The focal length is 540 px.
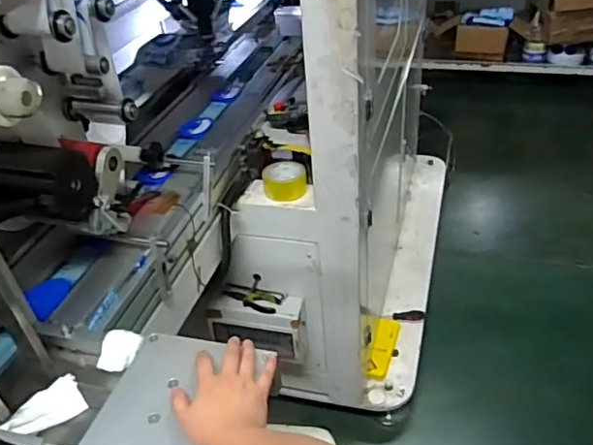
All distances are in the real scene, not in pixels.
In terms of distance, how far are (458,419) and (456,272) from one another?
0.62 m

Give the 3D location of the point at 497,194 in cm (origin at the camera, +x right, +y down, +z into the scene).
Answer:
(92.7, -12.7, 245.9)

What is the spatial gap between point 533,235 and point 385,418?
39.25 inches

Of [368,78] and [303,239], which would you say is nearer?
[368,78]

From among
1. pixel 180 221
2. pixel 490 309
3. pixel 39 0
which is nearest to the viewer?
pixel 39 0

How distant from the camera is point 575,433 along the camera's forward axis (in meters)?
1.45

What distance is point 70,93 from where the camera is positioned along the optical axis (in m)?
0.98

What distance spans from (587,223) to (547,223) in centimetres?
14.2

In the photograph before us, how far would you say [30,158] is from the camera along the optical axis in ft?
2.55

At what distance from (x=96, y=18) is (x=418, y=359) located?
1247 millimetres

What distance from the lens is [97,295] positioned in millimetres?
874

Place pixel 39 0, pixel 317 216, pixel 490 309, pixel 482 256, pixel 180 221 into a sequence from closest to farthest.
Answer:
pixel 39 0 < pixel 180 221 < pixel 317 216 < pixel 490 309 < pixel 482 256

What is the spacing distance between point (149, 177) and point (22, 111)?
0.41 m

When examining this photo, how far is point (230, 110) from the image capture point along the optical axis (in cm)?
136.5

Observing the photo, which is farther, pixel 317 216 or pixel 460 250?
pixel 460 250

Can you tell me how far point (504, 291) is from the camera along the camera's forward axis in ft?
6.29

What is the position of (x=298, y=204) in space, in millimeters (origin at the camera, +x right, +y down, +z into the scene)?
(7, -39, 1204)

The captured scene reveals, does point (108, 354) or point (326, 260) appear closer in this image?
point (108, 354)

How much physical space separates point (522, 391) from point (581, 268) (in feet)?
2.11

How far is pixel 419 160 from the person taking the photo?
8.462 feet

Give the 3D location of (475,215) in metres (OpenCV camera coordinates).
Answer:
(0.775, -0.028, 2.312)

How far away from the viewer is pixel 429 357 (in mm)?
1730

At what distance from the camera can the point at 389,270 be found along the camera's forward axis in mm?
1916
